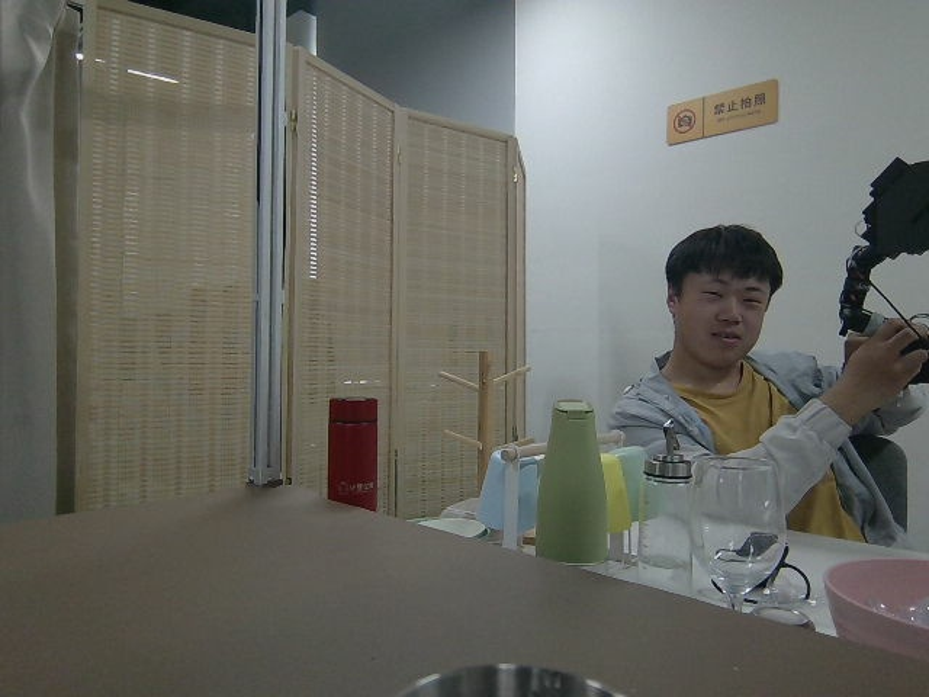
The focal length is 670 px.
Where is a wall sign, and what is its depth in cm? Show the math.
Position in the image: (743, 108)
Endpoints: (668, 123), (777, 100)
Span in the image = sqrt((777 - 668)^2 + (123 - 100)^2) = 111 px
Physical span ≈ 38.2 cm
Distance from the camera = focal length * physical span / span in the image = 670 * 38.2 / 111 = 230.6 cm
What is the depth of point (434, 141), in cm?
186.7
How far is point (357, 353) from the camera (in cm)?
166.3
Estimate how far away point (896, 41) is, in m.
2.04
